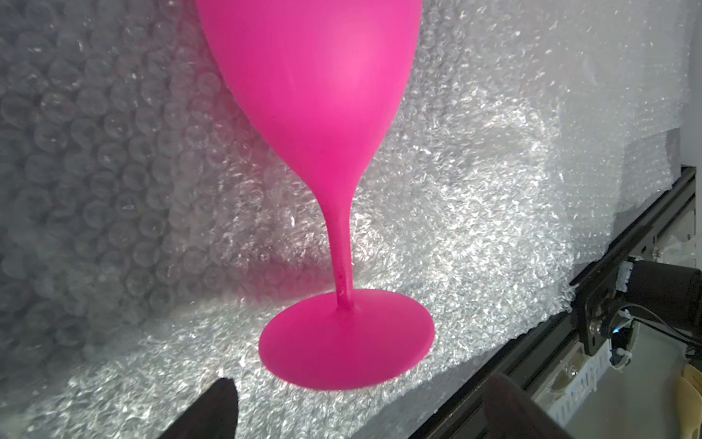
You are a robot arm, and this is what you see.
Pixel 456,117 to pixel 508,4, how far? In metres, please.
0.092 m
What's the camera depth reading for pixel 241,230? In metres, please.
0.150 m
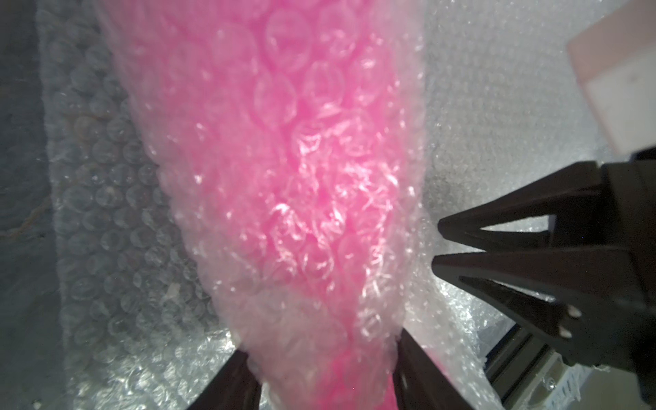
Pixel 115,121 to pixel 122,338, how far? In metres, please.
0.094 m
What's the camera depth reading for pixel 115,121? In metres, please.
0.102 m
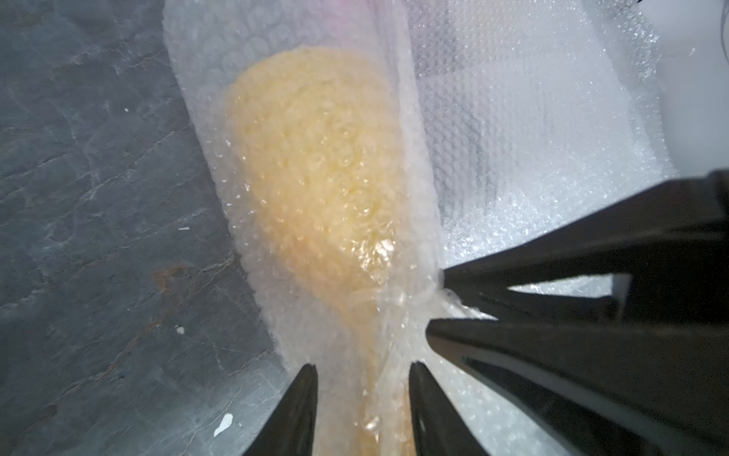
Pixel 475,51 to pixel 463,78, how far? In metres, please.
0.040 m
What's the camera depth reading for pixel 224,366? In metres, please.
0.140 m
